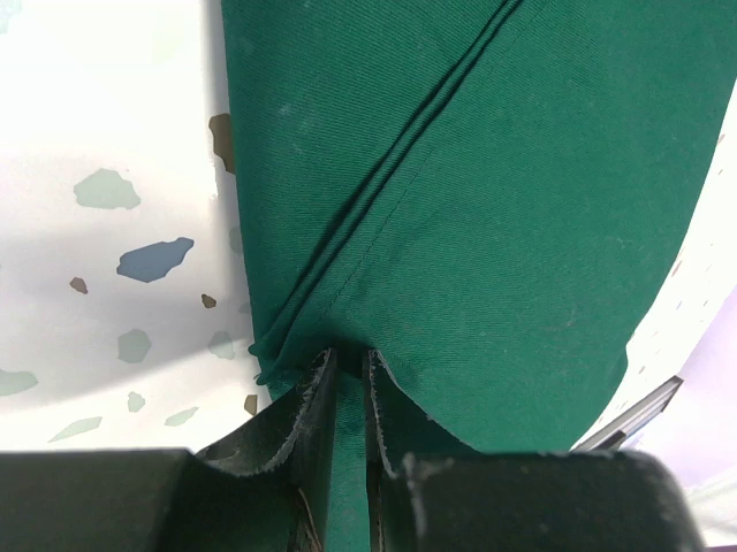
Report the depth value at point [486, 306]. -> About 19.1 cm.
Looking at this photo, what's the depth of point [308, 305]? -> About 13.8 cm.
I need the actual distance from point [600, 216] to point [486, 306], not the on-screen one. -> About 8.2 cm.
Work out how far point [23, 248] is from the camera's viewpoint. -> About 10.1 cm.
Under 50 cm from the camera, point [600, 216]? -> Yes.
Which of point [646, 258] or point [666, 35] is the shorter distance from the camera? -> Point [666, 35].
What distance separates point [23, 248] from point [308, 305]? -> About 7.2 cm.
